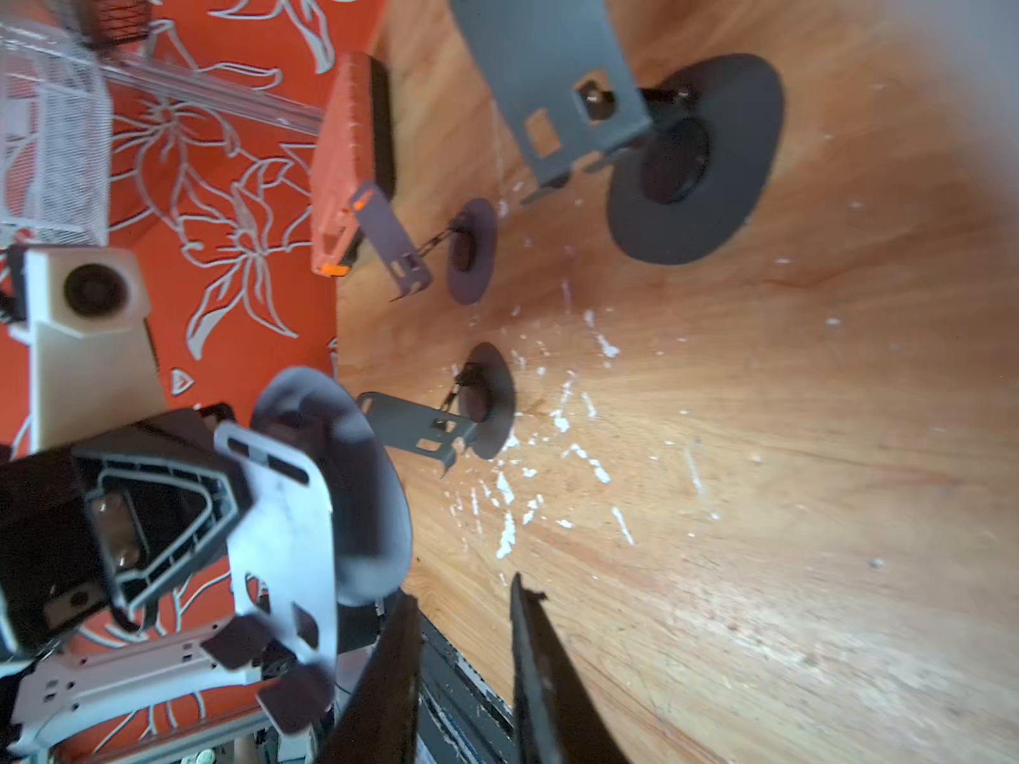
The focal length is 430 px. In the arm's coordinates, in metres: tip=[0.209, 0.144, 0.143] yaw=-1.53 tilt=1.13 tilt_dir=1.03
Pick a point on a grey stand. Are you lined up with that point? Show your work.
Grey stand: pixel (693, 158)
Spot straight below the gripper: (782, 530)
Error right in the image ≈ -0.027 m
Error up in the image ≈ 0.145 m
Image right, in the arm's axes = (cos(yaw), sin(yaw)) = (cos(-1.53), sin(-1.53)) = (0.041, -0.999)
Image up, in the arm's axes = (-sin(yaw), cos(yaw)) = (0.999, 0.041)
Move = error right * image right + error up * image up = -0.027 * (0.041, -0.999) + 0.145 * (0.999, 0.041) = (0.144, 0.033) m
Goal = tip + move = (0.209, 0.144) + (0.144, 0.033) = (0.353, 0.177) m
Distance to move = sqrt(0.144^2 + 0.033^2) = 0.148 m
Lined up (within 0.02 m)? 0.148 >= 0.02, so no
